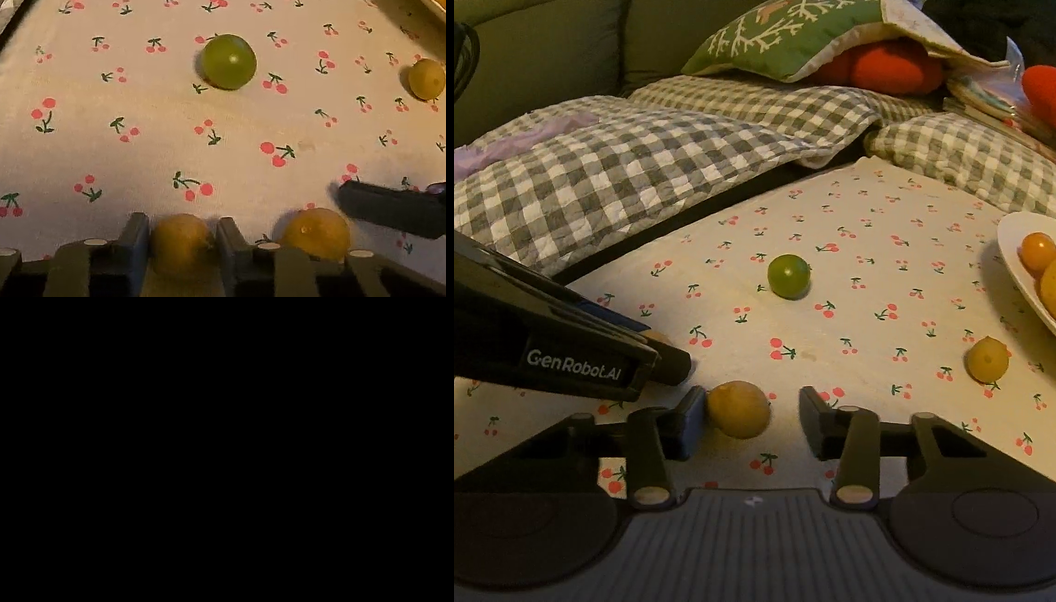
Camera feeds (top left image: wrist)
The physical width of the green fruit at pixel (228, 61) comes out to 2.9 centimeters.
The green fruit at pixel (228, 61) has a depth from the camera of 20.2 centimeters.
